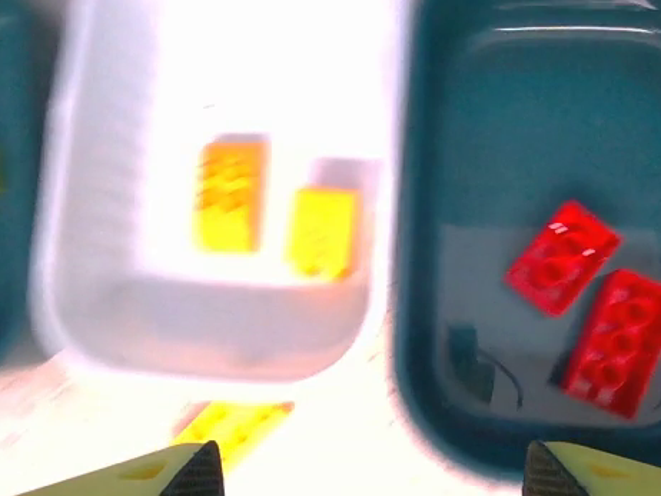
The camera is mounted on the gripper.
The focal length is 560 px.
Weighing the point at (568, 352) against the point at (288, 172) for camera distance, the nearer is the point at (568, 352).
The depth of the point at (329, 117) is 32.0 cm.
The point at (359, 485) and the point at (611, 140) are 22.4 cm apart.
